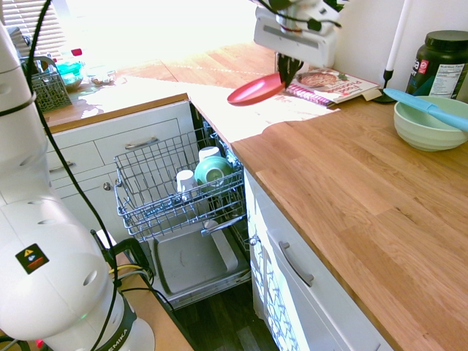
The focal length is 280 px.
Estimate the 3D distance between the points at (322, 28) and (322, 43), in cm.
3.6
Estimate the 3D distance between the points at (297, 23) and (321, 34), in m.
0.054
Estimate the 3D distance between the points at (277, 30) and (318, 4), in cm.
10.6
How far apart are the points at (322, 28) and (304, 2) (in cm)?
6.0
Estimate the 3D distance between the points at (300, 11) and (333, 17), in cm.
7.2
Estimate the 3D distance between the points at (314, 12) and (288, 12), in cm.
5.1
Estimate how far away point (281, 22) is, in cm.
60.2
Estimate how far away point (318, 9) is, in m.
0.574
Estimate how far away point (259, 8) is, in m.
0.654
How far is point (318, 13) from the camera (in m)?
0.570
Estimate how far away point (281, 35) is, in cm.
65.0
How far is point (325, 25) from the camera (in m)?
0.561
